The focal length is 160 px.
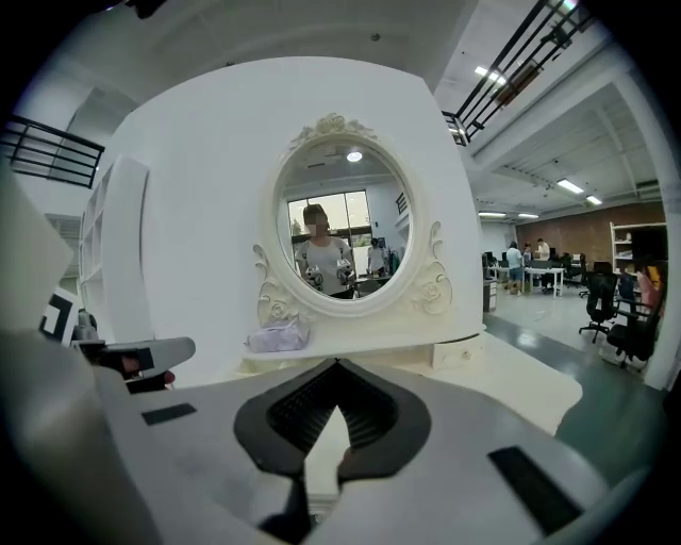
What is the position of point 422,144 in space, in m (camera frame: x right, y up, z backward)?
(0.309, 0.506, -0.457)

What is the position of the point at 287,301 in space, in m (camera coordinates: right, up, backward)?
(-0.169, -0.072, -0.503)

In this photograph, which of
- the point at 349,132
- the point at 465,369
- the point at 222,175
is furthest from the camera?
the point at 222,175

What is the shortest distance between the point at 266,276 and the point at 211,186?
0.469 meters

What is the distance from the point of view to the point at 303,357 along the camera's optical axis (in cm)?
38.7

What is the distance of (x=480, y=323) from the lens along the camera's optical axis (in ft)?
1.675

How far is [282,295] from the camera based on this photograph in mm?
503

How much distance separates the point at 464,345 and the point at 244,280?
2.368 feet

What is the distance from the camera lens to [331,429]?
0.241 meters

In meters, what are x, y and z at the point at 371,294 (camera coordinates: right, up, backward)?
(0.100, -0.047, -0.499)

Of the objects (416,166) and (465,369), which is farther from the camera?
(416,166)

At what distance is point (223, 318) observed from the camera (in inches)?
21.91

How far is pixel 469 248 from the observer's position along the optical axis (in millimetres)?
486

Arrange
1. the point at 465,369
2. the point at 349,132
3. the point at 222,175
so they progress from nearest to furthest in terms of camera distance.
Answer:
1. the point at 465,369
2. the point at 349,132
3. the point at 222,175

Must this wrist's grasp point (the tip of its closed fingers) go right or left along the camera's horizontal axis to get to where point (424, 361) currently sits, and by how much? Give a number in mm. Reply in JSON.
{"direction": "right", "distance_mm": 251}

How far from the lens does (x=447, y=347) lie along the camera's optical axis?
1.146 ft

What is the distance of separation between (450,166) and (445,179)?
78mm

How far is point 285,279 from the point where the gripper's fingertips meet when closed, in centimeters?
41.7

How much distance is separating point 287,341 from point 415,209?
54.3cm

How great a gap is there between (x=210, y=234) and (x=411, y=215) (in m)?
0.750

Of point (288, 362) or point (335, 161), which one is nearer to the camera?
point (288, 362)

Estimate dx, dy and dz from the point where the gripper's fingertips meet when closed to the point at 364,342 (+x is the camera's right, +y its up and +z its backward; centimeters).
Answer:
(7.2, -11.7, -31.1)

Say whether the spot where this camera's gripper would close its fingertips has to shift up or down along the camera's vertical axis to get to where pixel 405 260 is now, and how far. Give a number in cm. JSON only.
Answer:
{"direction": "up", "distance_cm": 11.5}

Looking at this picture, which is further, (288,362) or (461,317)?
(461,317)

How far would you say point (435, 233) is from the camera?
0.460 metres

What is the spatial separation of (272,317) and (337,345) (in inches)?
9.16

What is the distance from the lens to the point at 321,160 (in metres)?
0.495
